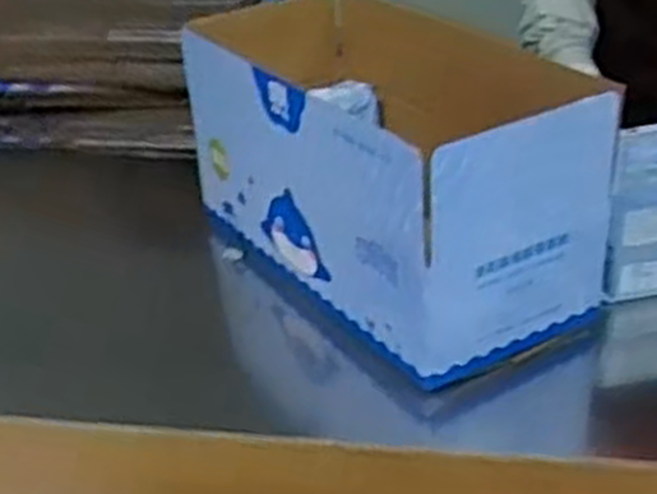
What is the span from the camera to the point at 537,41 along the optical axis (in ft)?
3.83

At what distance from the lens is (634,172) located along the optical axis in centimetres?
98.2

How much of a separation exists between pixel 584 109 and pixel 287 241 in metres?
0.33

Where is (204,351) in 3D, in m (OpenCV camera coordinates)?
(-0.224, 0.189, 1.810)

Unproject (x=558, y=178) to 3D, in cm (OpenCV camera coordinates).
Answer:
(18.8, -5.5, 84.9)

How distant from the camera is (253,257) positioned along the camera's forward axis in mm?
1118

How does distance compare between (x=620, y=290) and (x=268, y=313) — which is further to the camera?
(x=268, y=313)

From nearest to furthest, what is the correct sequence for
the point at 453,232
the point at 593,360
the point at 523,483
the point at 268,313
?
the point at 523,483, the point at 453,232, the point at 593,360, the point at 268,313

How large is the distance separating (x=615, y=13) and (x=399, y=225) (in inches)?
17.95

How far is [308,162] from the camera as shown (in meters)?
0.93

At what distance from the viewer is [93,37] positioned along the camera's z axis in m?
1.50

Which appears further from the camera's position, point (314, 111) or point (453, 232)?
point (314, 111)

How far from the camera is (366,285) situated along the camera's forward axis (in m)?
0.90

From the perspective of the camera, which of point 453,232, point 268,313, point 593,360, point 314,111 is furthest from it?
point 268,313

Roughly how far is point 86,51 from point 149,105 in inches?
4.78

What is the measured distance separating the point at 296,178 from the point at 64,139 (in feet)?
2.55

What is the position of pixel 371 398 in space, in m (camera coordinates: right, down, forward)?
(0.041, 0.144, 0.954)

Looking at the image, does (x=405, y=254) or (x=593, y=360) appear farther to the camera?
(x=593, y=360)

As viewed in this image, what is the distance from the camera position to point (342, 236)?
0.91 m

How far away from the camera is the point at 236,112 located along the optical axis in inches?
41.32

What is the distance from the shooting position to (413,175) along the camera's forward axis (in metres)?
0.77

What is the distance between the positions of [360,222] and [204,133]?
1.079 ft

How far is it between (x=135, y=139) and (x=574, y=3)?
723 millimetres
